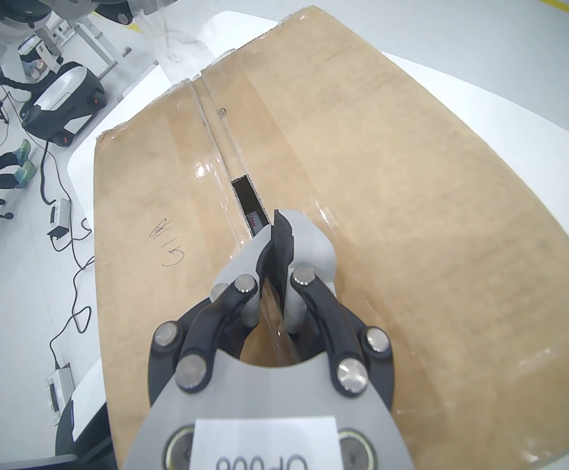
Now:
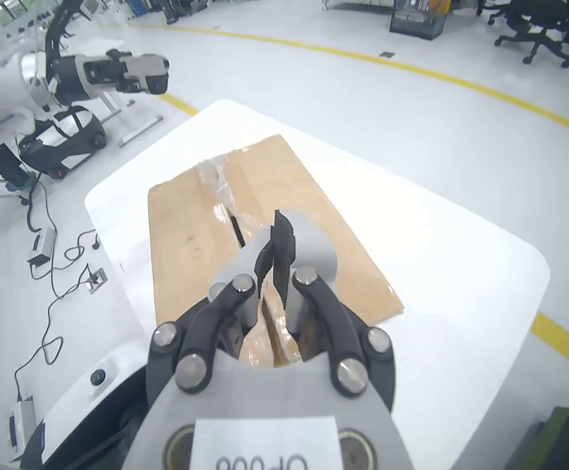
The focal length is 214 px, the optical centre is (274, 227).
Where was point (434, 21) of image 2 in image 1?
out of view
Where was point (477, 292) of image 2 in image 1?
out of view
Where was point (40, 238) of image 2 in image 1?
[55, 210]
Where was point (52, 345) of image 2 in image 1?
[82, 314]
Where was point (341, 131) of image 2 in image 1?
hidden
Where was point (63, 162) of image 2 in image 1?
[66, 127]
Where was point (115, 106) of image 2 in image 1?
[110, 57]
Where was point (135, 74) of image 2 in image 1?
out of view
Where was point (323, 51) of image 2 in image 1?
out of view
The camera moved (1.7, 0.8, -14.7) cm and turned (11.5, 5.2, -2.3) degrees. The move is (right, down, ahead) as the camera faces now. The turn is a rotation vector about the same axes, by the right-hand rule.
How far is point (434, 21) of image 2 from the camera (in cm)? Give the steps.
Match in image 1: out of view, so can't triangulate
Depth by eye ≈ 178.2 cm
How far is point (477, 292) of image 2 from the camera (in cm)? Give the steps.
Match in image 1: out of view, so can't triangulate
Depth by eye ≈ 31.6 cm
